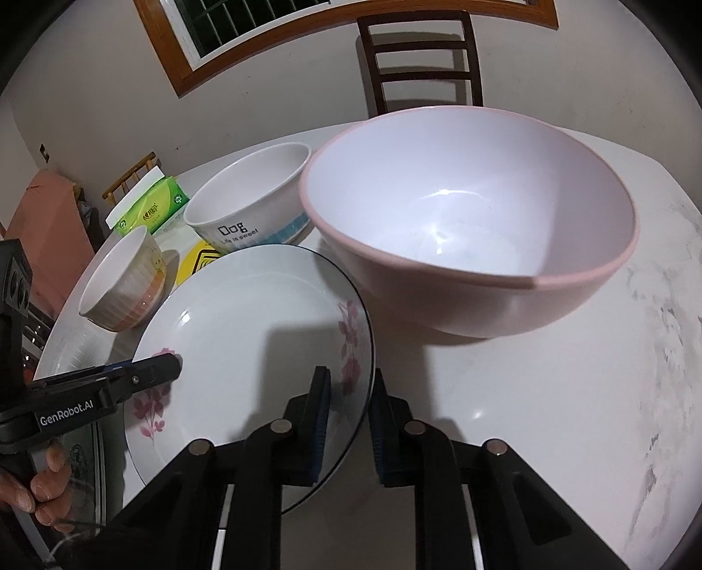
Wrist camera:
Report the point-to-point distance between the tissue pack seen at (149,206) and the spot at (355,341).
a: 41.8 cm
b: 11.1 cm
c: 26.9 cm
d: 17.3 cm
a
Is the tissue pack seen at (149,206) nearer than 20 cm to the camera or not?
a: Yes
b: No
b
The spot at (259,190) is how far from the spot at (577,267)?
a: 46.5 cm
b: 26.0 cm
c: 8.1 cm
d: 14.5 cm
b
Is the spot at (259,190) nearer the camera than the spot at (356,335) is?
a: No
b: Yes
a
What depth would a depth sensor at the camera report for the spot at (351,495)?
a: 16.5 cm
b: 10.1 cm
b
